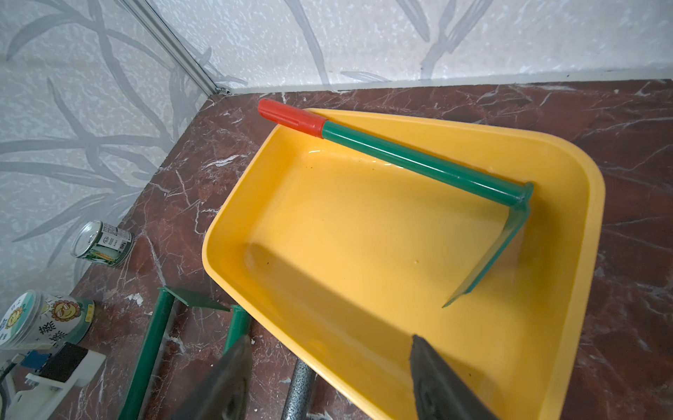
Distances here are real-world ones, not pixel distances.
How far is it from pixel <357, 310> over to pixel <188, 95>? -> ~70.1 cm
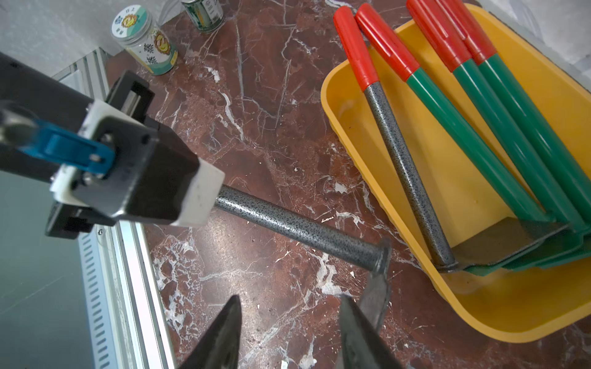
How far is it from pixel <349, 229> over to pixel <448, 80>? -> ~26.9 cm
